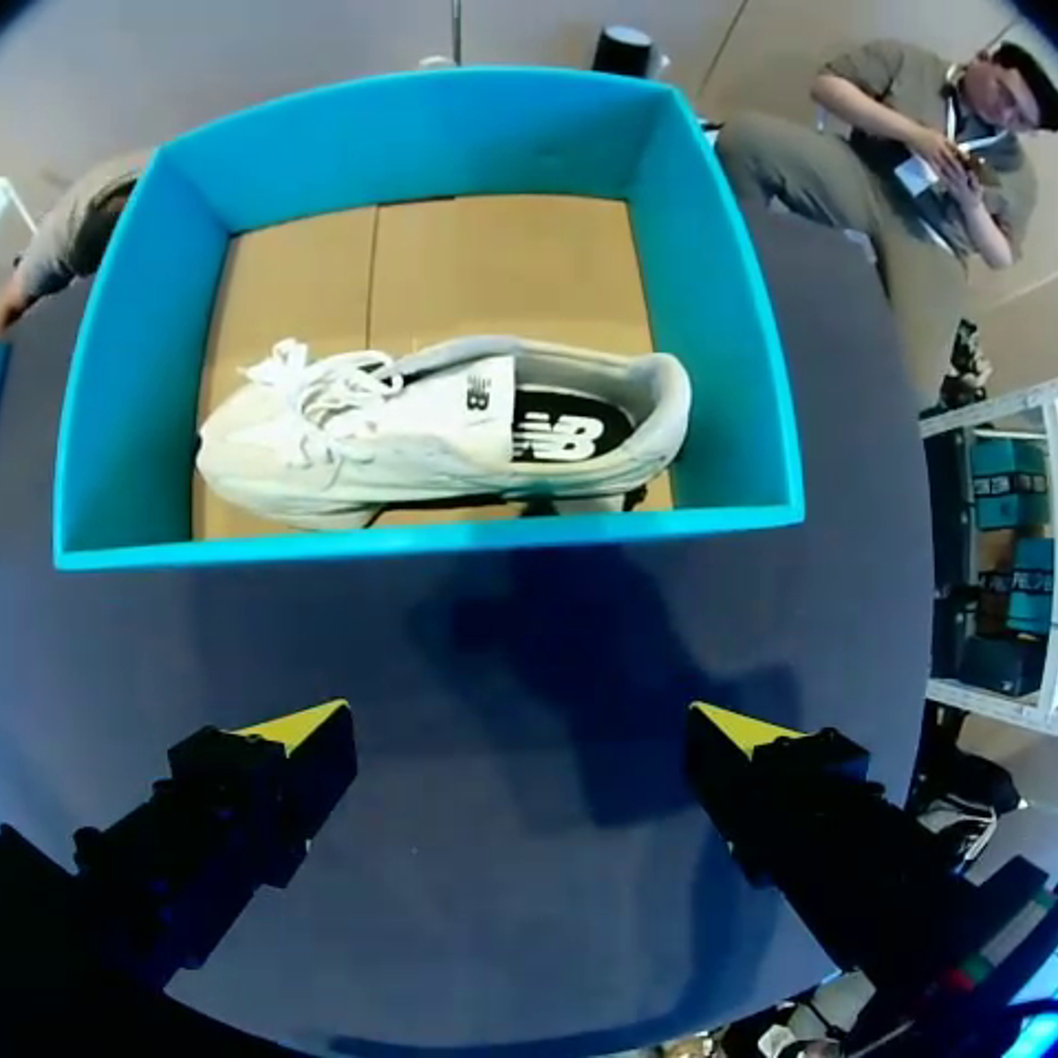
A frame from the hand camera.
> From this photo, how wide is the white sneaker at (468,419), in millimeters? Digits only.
77
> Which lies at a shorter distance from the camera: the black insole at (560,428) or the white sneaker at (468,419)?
white sneaker
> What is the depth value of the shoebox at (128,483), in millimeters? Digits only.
212
